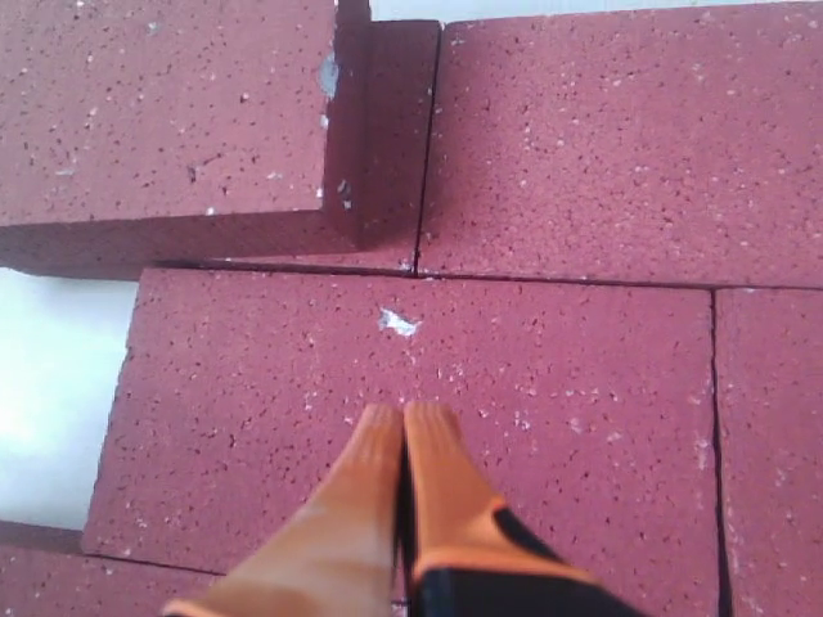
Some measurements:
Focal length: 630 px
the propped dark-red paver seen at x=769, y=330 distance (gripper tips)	17 cm
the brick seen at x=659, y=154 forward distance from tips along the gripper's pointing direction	15 cm
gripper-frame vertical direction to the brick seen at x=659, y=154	up
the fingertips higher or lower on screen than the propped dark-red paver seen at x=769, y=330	lower
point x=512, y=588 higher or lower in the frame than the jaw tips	lower
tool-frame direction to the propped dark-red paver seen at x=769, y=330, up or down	down
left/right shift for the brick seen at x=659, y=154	10 cm to the right
